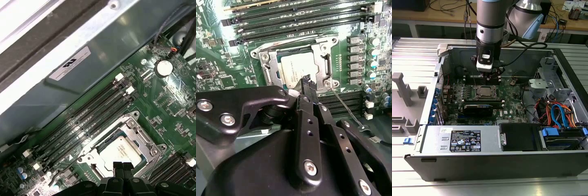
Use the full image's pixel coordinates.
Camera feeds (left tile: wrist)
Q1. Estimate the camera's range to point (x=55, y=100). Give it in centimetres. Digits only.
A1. 15.6

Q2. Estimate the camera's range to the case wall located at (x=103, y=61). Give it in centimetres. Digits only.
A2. 15.4

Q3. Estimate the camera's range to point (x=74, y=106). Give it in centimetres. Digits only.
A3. 21.6

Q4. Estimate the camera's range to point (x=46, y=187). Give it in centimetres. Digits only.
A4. 21.6

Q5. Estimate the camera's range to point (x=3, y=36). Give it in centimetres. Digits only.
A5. 25.0

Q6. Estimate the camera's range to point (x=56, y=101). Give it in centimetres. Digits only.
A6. 16.4

